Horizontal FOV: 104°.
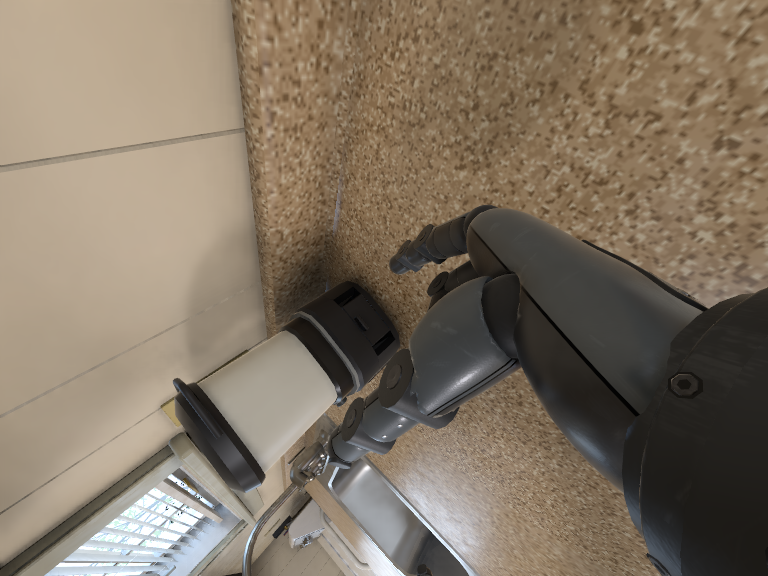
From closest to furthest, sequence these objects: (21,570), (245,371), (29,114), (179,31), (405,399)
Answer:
1. (405,399)
2. (29,114)
3. (179,31)
4. (245,371)
5. (21,570)

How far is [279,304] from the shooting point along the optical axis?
1.286ft

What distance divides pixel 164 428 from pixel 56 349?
0.725ft

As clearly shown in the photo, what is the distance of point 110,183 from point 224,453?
211 mm

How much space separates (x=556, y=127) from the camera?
178 mm

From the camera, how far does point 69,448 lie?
0.977ft

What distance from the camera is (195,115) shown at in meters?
0.207

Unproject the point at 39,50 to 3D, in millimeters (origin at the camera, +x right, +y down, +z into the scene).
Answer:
(-161, -111, 142)

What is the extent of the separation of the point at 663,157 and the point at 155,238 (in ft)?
1.095

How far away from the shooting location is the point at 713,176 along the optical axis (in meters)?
0.148

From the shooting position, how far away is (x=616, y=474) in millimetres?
58

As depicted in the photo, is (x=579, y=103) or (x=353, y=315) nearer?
(x=579, y=103)

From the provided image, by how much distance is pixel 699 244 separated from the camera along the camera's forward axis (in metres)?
0.162

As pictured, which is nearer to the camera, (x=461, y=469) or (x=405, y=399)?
(x=405, y=399)

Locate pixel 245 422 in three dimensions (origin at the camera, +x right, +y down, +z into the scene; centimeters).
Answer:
(-11.9, 11.6, 26.0)

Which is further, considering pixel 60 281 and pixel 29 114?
pixel 60 281

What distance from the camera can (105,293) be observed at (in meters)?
0.233

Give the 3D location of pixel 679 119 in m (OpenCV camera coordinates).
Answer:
(0.142, -0.081, 0.146)

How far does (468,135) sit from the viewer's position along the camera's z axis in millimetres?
211

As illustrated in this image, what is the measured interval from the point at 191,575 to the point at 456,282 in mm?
1411

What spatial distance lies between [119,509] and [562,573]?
1.945 feet

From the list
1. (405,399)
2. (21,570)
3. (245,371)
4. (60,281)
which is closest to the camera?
(405,399)

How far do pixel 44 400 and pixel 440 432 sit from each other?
0.414m
